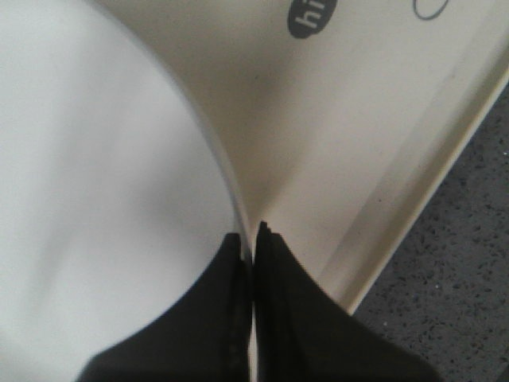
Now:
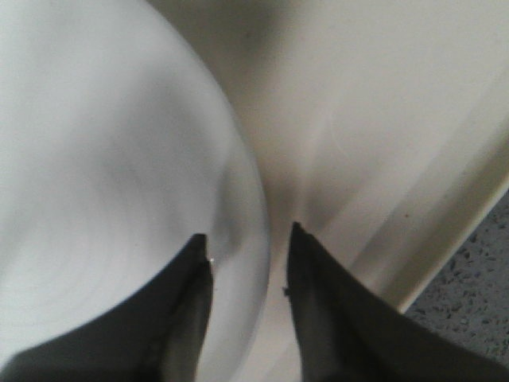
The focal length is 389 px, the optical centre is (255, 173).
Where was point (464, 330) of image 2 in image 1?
[439, 294]
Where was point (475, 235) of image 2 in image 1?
[437, 215]
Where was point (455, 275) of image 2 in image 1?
[425, 248]
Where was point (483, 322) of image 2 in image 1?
[454, 287]
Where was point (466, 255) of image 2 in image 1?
[432, 231]
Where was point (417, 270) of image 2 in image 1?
[394, 244]
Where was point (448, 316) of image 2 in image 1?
[425, 282]
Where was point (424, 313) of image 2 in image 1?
[404, 279]
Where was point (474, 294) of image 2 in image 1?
[443, 263]
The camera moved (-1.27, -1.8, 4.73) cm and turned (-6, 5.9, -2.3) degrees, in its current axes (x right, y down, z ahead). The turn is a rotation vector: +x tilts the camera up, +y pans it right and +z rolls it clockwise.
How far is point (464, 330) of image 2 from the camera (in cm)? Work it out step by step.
Match in image 1: (439, 294)
Lens distortion: small
With the camera's turn undone = (439, 294) rotated by (6, -5.9, 2.3) degrees = (384, 253)
Shift in x = 384 - 464 = -80 px
Pixels from centre = 384 - 255 = 129 px
Depth = (focal length * move right - pixels from centre * move ahead) / shift = (389 * (-1.27) - 129 * 4.73) / (-80) = (-494.03 - 610.17) / (-80) = -1104.2 / (-80) = 13.8 cm
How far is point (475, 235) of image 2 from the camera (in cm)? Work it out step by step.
Match in image 1: (437, 215)
Lens distortion: small
With the camera's turn undone = (437, 215) rotated by (6, -5.9, 2.3) degrees = (388, 179)
Shift in x = 388 - 475 = -87 px
Pixels from centre = 388 - 255 = 133 px
Depth = (focal length * move right - pixels from centre * move ahead) / shift = (389 * (-1.27) - 133 * 4.73) / (-87) = (-494.03 - 629.09) / (-87) = -1123.12 / (-87) = 12.9 cm
